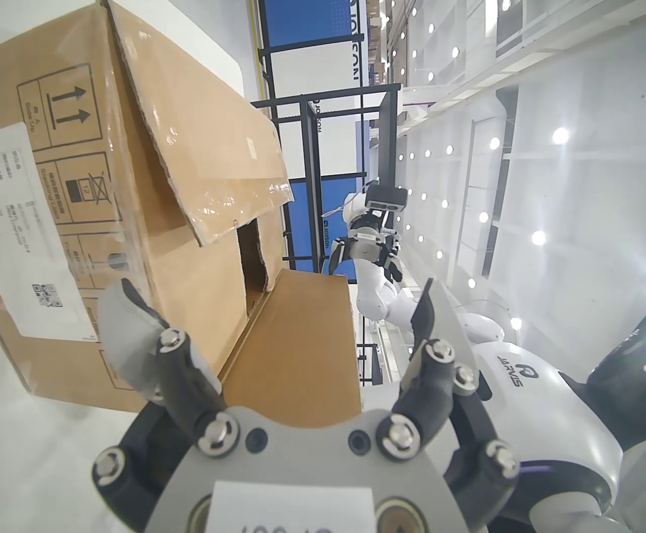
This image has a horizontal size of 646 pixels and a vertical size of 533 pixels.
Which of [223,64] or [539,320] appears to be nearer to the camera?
[223,64]

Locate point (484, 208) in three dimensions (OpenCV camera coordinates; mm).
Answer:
(3461, -1233, 4638)

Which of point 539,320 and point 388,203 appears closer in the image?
point 388,203

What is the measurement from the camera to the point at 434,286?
11.3cm

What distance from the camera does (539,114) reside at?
141.53 inches

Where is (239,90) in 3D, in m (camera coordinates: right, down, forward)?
(-0.184, -0.481, 0.624)

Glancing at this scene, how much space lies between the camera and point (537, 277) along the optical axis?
13.703 ft

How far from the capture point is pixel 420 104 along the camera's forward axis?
465.0 centimetres

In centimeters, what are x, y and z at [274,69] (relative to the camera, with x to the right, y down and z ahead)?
(-37.5, -218.8, 254.3)

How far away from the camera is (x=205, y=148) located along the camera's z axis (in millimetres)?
148

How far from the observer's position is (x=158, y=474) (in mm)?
69

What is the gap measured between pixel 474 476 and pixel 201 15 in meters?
2.437

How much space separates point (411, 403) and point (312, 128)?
131.5 cm

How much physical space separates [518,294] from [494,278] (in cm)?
47.6

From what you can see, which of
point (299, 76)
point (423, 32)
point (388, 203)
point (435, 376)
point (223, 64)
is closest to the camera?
point (435, 376)

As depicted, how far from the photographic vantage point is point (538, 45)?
290.4 cm

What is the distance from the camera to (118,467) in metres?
0.061

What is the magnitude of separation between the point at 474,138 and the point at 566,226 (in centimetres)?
244.2

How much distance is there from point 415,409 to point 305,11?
343.1 cm

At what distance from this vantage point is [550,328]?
13.186 ft

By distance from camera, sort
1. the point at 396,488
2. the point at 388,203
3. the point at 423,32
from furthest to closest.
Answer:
1. the point at 423,32
2. the point at 388,203
3. the point at 396,488

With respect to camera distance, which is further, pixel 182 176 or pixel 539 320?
pixel 539 320

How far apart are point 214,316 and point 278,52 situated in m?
3.289
